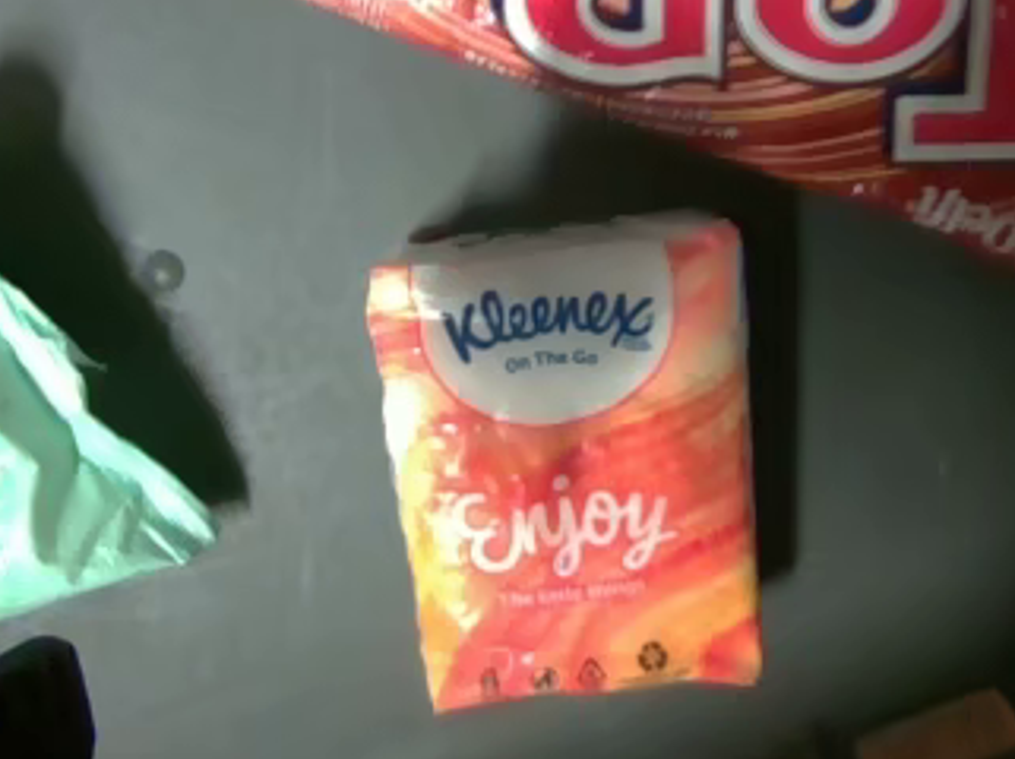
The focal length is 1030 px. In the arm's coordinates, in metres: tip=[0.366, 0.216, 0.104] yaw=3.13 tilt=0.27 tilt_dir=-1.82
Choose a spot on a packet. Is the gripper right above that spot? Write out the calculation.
Packet: pixel (554, 339)
Spot straight below the gripper: (538, 500)
Offset right in the image ≈ 0.002 m
Offset up in the image ≈ 0.024 m
Image right, in the arm's axes = (cos(yaw), sin(yaw)) = (cos(3.13), sin(3.13)) = (-1.000, 0.012)
Image up, in the arm's axes = (-sin(yaw), cos(yaw)) = (-0.012, -1.000)
Move = offset right × image right + offset up × image up = 0.002 × (-1.000, 0.012) + 0.024 × (-0.012, -1.000) = (-0.002, -0.024) m
Goal = tip + move = (0.366, 0.216) + (-0.002, -0.024) = (0.364, 0.192) m
Length of the move = √((-0.002)² + (-0.024)²) = 0.024 m
Lined up (within 0.02 m)? 0.024 ≥ 0.02, so no
